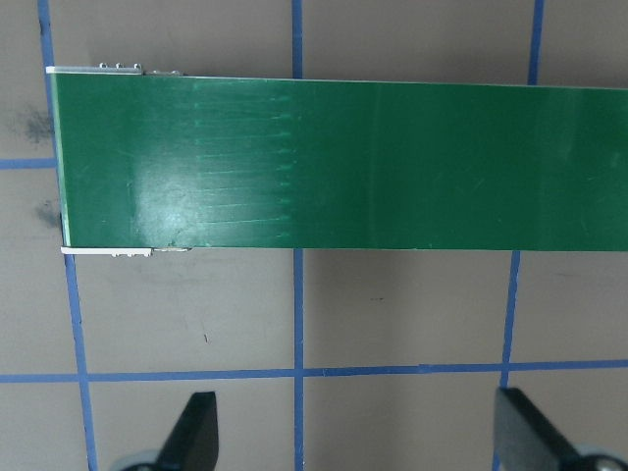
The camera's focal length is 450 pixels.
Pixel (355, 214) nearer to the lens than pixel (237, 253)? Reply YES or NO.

YES

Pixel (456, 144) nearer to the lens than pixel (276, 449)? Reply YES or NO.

YES

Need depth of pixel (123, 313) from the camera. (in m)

Pixel (123, 313) sits about 0.495 m away.

